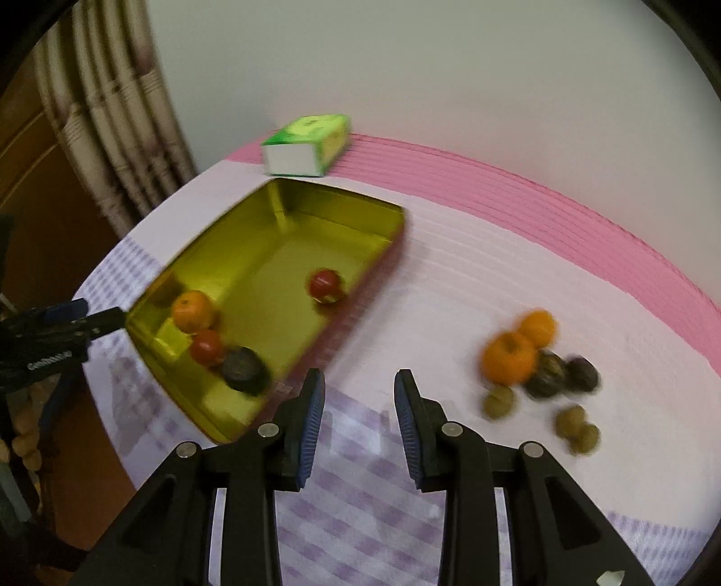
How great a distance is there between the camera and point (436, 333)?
0.721 ft

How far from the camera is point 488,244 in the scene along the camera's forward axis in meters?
0.276

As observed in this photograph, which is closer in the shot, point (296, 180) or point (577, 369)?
point (577, 369)

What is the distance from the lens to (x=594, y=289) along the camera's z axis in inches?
9.08

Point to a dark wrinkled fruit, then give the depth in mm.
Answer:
[243,369], 187 mm

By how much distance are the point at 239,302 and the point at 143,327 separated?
108mm

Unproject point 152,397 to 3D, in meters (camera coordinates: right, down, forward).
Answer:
(-0.194, 0.085, 0.196)

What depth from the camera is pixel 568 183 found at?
30.9 centimetres

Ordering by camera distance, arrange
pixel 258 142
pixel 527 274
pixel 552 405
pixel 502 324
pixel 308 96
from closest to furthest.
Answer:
pixel 552 405 < pixel 502 324 < pixel 527 274 < pixel 308 96 < pixel 258 142

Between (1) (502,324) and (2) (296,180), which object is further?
(2) (296,180)

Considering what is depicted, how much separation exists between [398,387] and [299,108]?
605 mm

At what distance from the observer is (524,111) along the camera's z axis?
27.3 cm

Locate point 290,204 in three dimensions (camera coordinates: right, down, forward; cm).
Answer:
(-8.5, -12.6, 31.9)

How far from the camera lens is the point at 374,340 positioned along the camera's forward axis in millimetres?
221

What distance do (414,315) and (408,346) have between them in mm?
30

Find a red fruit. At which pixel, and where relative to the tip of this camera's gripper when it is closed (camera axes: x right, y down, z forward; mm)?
[207,346], offset (-123, -5, 68)

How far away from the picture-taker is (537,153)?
1.021 feet

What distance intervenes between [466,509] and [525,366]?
0.148 meters

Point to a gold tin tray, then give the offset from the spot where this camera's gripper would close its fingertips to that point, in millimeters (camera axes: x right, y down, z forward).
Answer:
(332, 198), offset (-30, -151, 149)

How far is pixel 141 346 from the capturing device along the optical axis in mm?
188
